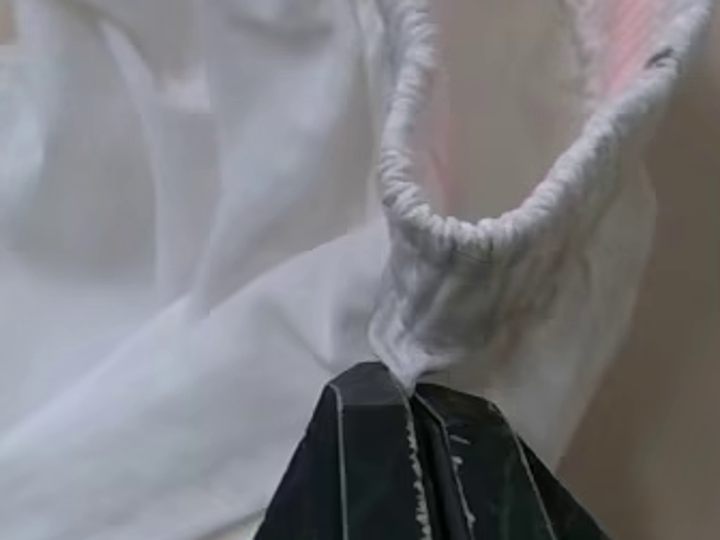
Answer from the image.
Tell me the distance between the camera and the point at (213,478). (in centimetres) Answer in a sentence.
The point at (213,478) has a depth from the camera of 11.8 cm.
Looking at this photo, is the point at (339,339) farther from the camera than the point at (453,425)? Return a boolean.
true
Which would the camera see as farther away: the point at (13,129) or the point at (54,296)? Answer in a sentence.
Measured from the camera, the farther of the point at (13,129) and the point at (54,296) is the point at (13,129).
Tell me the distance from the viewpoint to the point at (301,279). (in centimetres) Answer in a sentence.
The photo places the point at (301,279) at a depth of 12.6 cm.
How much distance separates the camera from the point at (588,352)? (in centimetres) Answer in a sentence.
The point at (588,352) lies at roughly 10.4 cm from the camera.
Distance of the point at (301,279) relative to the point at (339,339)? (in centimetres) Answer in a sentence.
The direct distance between the point at (339,339) and the point at (301,279) works out to 1.7 cm.
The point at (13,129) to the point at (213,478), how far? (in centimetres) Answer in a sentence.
Measured point to point, the point at (13,129) and the point at (213,478) are 14.8 cm apart.
